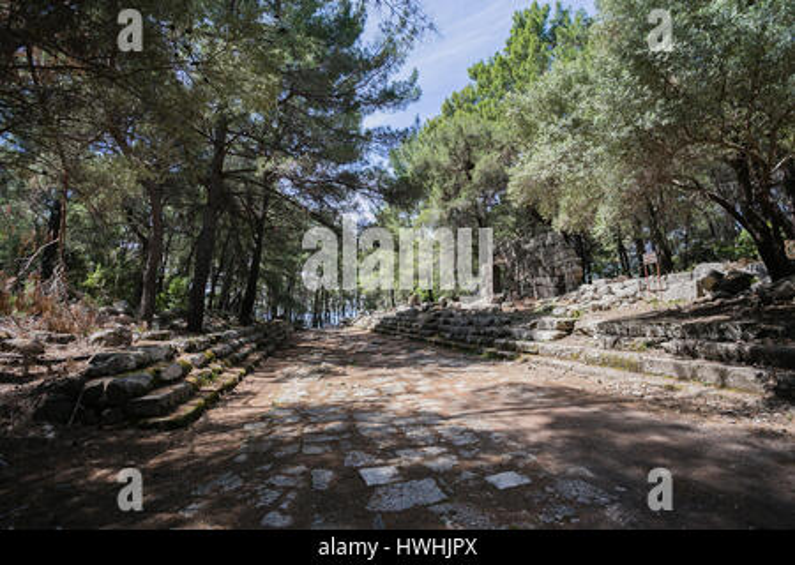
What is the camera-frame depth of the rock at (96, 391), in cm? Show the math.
Edges: (83, 400), (112, 378)
Physical size parallel to the image plane: about 33.9 cm
Apparent size = sqrt((112 - 83)^2 + (400 - 378)^2) = 36 px
Focal length: about 350 px
Depth = focal length * physical size / apparent size = 350 * 33.9 / 36 = 329.6 cm
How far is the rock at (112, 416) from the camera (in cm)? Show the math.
Edges: (100, 418), (125, 416)
Physical size parallel to the image plane: about 23.4 cm
Apparent size = sqrt((125 - 100)^2 + (418 - 416)^2) = 25 px
Depth = focal length * physical size / apparent size = 350 * 23.4 / 25 = 327.6 cm
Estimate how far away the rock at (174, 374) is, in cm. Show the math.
Edges: (157, 377), (188, 365)
Physical size parallel to the image plane: about 38.2 cm
Apparent size = sqrt((188 - 157)^2 + (377 - 365)^2) = 33 px
Depth = focal length * physical size / apparent size = 350 * 38.2 / 33 = 405.2 cm
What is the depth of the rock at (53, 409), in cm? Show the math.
Edges: (37, 409), (74, 409)
Physical size parallel to the image plane: about 33.3 cm
Apparent size = 74 - 37 = 37 px
Depth = focal length * physical size / apparent size = 350 * 33.3 / 37 = 315.0 cm
